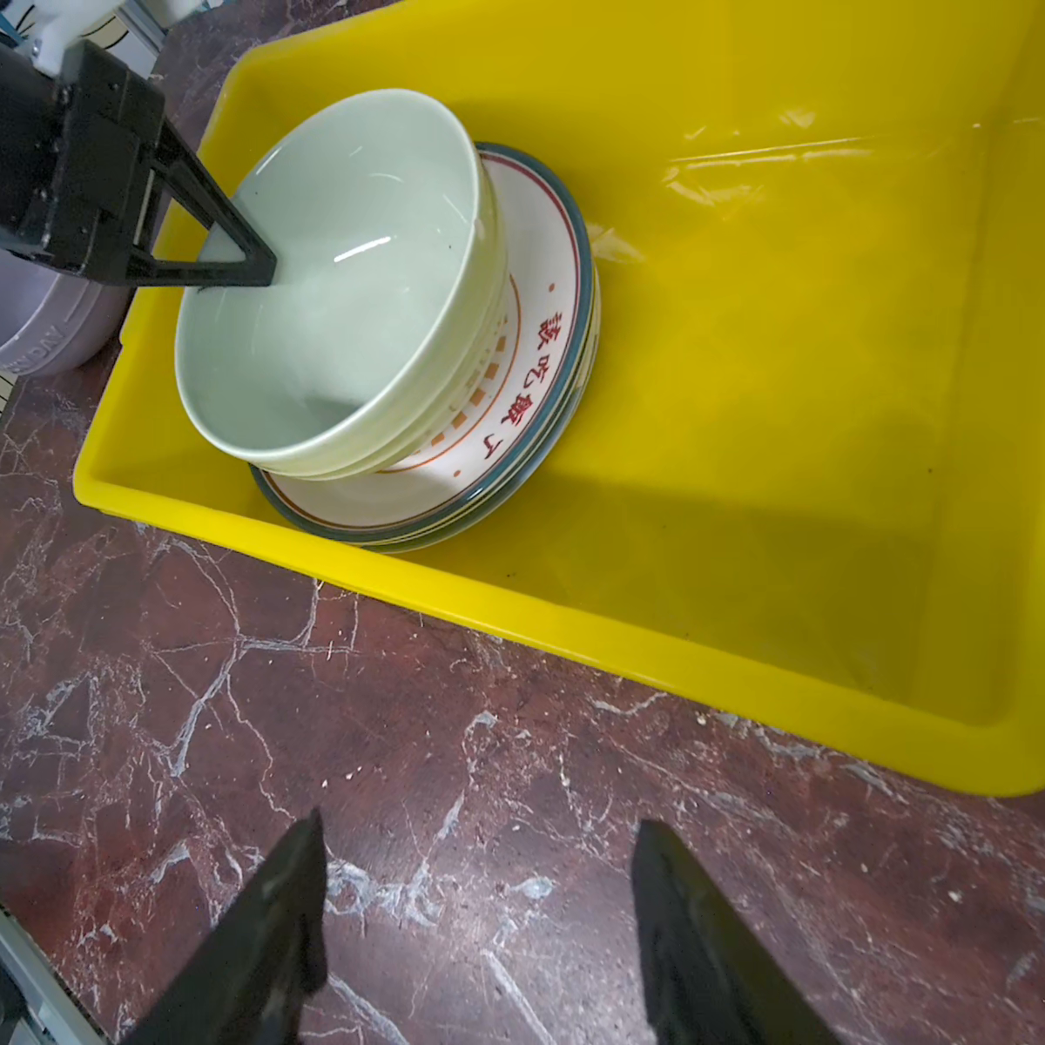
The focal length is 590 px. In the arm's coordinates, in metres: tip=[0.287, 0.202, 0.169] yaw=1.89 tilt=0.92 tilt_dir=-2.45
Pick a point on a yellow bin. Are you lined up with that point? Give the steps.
Yellow bin: at (891, 198)
Where the gripper would land, going straight down: (644, 790)
Error right in the image ≈ 0.126 m
Error up in the image ≈ 0.208 m
Image right, in the arm's axes = (cos(yaw), sin(yaw)) = (cos(1.89), sin(1.89)) = (-0.314, 0.949)
Image up, in the arm's axes = (-sin(yaw), cos(yaw)) = (-0.949, -0.314)
Move = error right × image right + error up × image up = 0.126 × (-0.314, 0.949) + 0.208 × (-0.949, -0.314) = (-0.237, 0.054) m
Target = tip + move = (0.287, 0.202) + (-0.237, 0.054) = (0.050, 0.256) m
Length of the move = √((-0.237)² + 0.054²) = 0.243 m
Lined up (within 0.02 m)? 0.243 ≥ 0.02, so no
